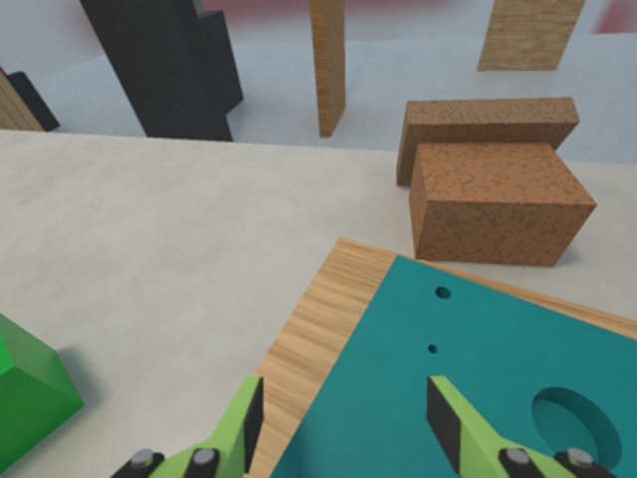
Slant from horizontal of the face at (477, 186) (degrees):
0 degrees
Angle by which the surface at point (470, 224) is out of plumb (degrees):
0 degrees
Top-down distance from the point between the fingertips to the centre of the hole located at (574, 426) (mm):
92 mm
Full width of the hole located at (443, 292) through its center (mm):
9 mm
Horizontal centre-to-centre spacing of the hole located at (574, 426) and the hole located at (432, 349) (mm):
58 mm
